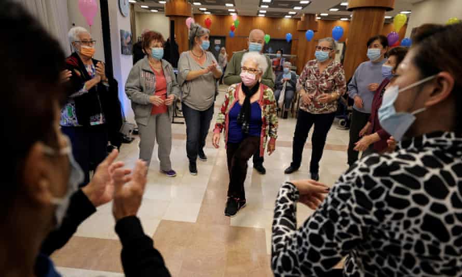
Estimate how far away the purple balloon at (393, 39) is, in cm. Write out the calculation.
Endpoints: (392, 31), (392, 46)
True size ≈ 25.9 cm
Size in pixels = 46 - 31 = 15 px
Focal length ≈ 270 px
Depth = focal length * true size / size in pixels = 270 * 25.9 / 15 = 466.2 cm
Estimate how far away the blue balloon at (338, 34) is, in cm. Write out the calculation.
Endpoints: (337, 25), (337, 40)
True size ≈ 30.7 cm
Size in pixels = 40 - 25 = 15 px
Depth = focal length * true size / size in pixels = 270 * 30.7 / 15 = 552.6 cm
